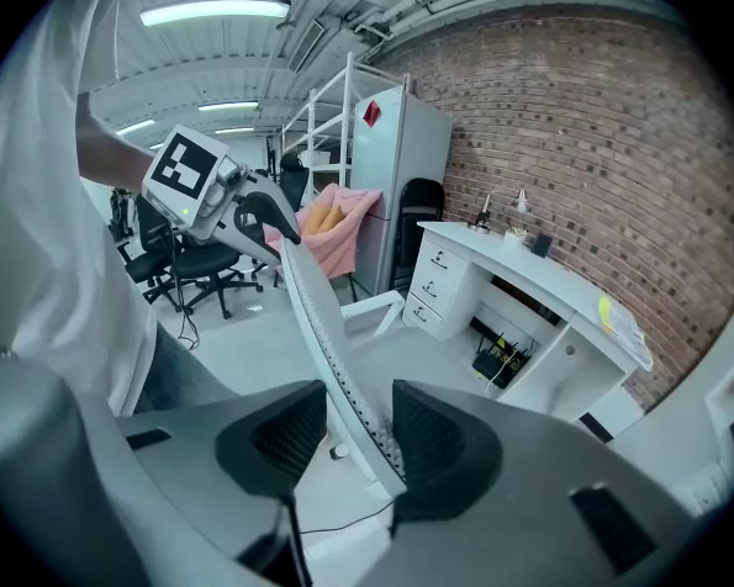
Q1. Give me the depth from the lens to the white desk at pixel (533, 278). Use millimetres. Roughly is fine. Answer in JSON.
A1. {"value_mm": 582}

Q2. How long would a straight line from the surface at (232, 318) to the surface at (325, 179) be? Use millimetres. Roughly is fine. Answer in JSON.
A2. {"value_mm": 2335}

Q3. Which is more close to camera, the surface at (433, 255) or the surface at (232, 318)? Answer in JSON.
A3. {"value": "surface at (433, 255)"}

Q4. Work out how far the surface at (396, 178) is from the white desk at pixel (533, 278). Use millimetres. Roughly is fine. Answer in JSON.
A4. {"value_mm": 935}

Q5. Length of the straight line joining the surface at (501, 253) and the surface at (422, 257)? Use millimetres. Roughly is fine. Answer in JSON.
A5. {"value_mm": 441}

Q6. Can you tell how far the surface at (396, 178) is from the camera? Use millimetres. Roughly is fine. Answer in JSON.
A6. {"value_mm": 1055}

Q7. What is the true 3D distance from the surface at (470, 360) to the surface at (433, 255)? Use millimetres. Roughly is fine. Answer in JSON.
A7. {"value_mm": 757}

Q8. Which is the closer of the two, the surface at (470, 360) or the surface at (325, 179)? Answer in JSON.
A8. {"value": "surface at (470, 360)"}

